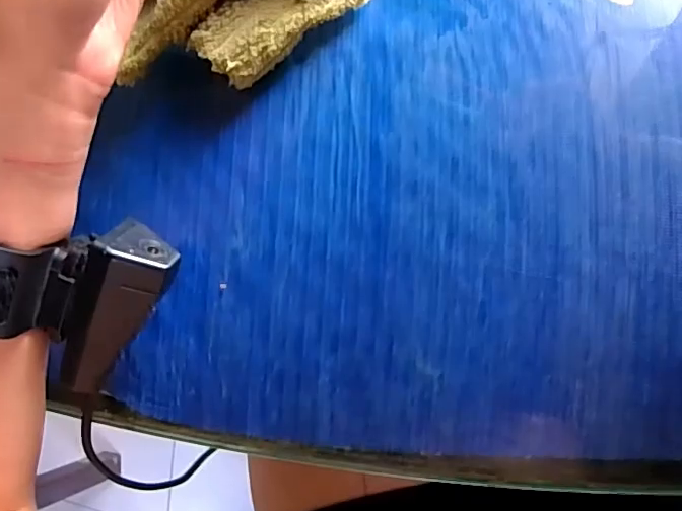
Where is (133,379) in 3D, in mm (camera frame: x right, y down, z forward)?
(-94, 57, 270)

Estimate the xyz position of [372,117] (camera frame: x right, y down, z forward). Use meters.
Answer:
(0.014, -0.059, 0.263)

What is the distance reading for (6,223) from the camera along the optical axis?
194 mm

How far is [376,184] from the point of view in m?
0.259

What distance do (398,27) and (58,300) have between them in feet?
0.609

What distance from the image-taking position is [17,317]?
8.60 inches

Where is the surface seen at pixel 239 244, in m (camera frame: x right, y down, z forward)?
(-0.044, -0.005, 0.267)

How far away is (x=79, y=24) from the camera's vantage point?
171 mm

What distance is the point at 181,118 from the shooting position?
0.907ft

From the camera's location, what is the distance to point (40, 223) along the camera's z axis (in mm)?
206

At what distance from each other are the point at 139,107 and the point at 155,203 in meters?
0.047

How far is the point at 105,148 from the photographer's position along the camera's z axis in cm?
27.7

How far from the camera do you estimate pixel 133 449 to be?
44.88 inches

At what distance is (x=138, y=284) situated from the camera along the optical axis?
0.225 meters
